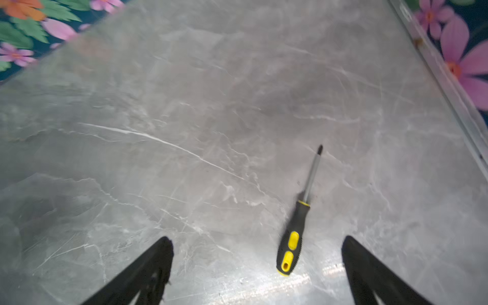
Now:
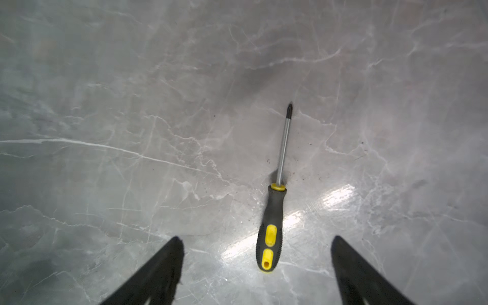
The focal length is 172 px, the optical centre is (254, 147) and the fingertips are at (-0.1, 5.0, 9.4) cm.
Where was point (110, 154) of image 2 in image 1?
[177, 153]
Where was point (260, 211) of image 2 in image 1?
[284, 222]
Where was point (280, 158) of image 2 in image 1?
[308, 182]
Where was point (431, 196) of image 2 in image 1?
[423, 237]
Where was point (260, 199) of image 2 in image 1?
[286, 212]
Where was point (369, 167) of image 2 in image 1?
[375, 203]
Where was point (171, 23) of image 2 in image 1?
[250, 79]
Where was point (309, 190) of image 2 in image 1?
[327, 212]
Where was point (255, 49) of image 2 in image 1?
[302, 106]
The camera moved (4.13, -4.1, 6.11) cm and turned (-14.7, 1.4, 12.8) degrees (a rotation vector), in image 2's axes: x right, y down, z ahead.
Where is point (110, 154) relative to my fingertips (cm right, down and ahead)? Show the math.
In image 1: (177, 153)
Lens distortion: small
Without the rotation = (177, 153) rotated by (14.7, -1.4, -12.8) degrees = (169, 127)
Shift in x = 169 - 110 = 59 px
Pixels from centre = 169 - 254 = -85 px
Depth = (focal length × move right - pixels from centre × move ahead) / shift = (172 × 4.13 - (-85) × 6.11) / 59 = (710.36 - (-519.35)) / 59 = 1229.71 / 59 = 20.8 cm
Right of the camera ≈ -17.6 cm
Down from the camera ≈ 0.9 cm
From the fingertips = (right, down, depth) - fingertips = (-17.6, 0.9, 20.8) - (-0.1, 5.0, 9.4) = (-17.5, -4.1, 11.4) cm
Between the fingers? no
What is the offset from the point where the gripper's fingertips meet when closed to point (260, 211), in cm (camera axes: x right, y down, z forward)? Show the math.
In image 1: (284, 222)
Lens distortion: small
Without the rotation = (284, 222) rotated by (14.7, -1.4, -12.8) degrees = (288, 167)
Shift in y = 167 - 211 = -44 px
Pixels from centre = 167 - 147 = 20 px
Depth = (focal length × move down - pixels from centre × move ahead) / shift = (172 × (-4.1) - 20 × 6.11) / (-44) = (-705.2 - 122.2) / (-44) = -827.4 / (-44) = 18.8 cm
Right of the camera ≈ 0.6 cm
Down from the camera ≈ 6.6 cm
From the fingertips = (right, down, depth) - fingertips = (0.6, 6.6, 18.8) - (-0.1, 5.0, 9.4) = (0.7, 1.6, 9.4) cm
Between the fingers? no
